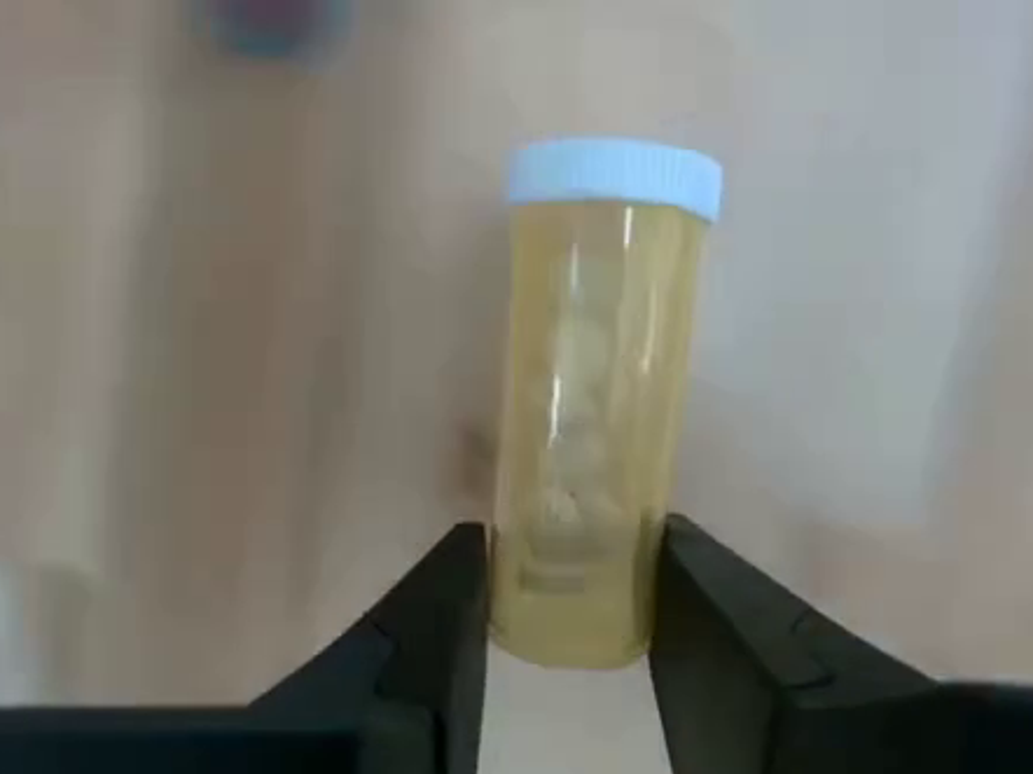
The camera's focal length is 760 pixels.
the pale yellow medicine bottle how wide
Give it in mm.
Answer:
22 millimetres
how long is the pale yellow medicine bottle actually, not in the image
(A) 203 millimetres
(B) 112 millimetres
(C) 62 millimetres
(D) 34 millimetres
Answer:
(C) 62 millimetres
